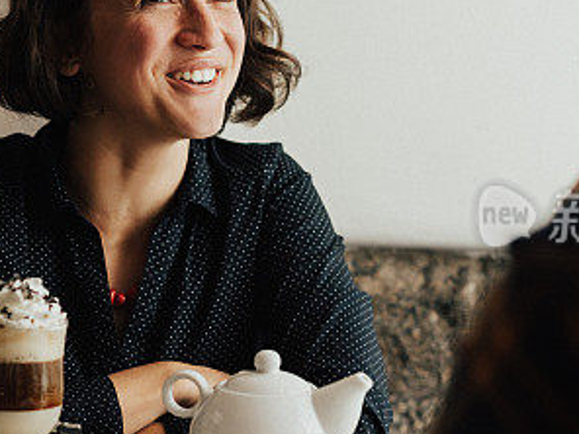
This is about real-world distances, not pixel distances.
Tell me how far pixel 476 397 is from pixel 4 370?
59cm

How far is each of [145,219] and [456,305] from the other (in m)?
0.58

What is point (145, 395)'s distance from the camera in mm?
1395

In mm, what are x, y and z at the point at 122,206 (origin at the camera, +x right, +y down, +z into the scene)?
(-209, -13, 1614)

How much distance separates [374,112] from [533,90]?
26cm

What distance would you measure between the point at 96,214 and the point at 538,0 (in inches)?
35.0

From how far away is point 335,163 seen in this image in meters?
2.09

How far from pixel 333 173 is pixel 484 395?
4.91ft

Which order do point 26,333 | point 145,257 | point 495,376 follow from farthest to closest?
point 145,257, point 26,333, point 495,376

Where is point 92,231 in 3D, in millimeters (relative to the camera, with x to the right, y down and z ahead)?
(-237, 18, 1551)

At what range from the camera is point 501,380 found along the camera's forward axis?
59 centimetres

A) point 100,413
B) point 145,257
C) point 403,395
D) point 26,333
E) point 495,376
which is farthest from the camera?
point 403,395

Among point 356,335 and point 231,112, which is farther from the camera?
point 231,112

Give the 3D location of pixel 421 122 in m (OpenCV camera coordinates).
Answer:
(0.21, -0.15, 2.11)

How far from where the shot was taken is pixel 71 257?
1.54 metres

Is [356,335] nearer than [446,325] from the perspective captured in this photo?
Yes

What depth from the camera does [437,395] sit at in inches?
76.4

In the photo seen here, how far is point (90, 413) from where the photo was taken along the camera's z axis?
1333 mm

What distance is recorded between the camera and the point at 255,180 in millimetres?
1659

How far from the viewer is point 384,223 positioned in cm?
210

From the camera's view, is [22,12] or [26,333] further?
[22,12]

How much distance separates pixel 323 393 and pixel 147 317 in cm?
46

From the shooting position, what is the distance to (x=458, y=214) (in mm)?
2127
